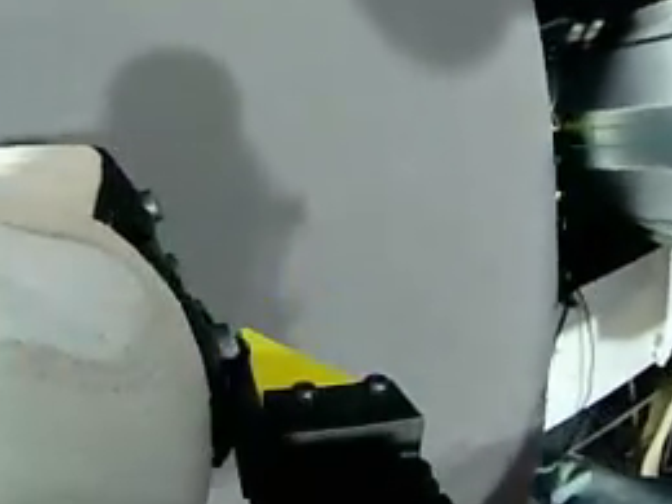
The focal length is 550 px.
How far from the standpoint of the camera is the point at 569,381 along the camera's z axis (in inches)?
29.27

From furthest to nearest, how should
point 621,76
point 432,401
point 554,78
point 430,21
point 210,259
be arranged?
point 554,78 → point 621,76 → point 432,401 → point 430,21 → point 210,259

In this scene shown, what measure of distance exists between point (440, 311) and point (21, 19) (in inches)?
11.90

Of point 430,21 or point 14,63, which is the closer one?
point 14,63

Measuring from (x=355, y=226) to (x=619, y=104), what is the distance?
0.48 m

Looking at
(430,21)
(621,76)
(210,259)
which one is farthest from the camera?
(621,76)

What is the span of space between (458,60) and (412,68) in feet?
0.12

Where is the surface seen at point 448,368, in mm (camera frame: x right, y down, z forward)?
(79, 81, 366)

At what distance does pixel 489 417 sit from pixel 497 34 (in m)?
0.27

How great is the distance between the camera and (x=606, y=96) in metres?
0.64

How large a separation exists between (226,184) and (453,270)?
0.520 feet

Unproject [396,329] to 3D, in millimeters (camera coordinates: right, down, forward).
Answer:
(39, 49, 343)

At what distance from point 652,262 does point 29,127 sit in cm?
88.1

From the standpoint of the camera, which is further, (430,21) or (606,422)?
(606,422)

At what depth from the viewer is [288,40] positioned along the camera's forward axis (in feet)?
0.93

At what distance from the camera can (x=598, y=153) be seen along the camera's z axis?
64.6 centimetres

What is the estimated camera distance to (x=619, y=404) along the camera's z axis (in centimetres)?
157.1

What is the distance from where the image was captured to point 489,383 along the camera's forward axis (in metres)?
0.39

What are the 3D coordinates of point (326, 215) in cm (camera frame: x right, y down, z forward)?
(-0.5, -2.0, 30.9)

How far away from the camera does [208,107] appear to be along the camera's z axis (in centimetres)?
27.2

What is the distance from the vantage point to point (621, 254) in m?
0.77

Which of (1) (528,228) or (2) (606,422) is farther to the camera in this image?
(2) (606,422)

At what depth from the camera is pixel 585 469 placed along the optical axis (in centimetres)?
97.9
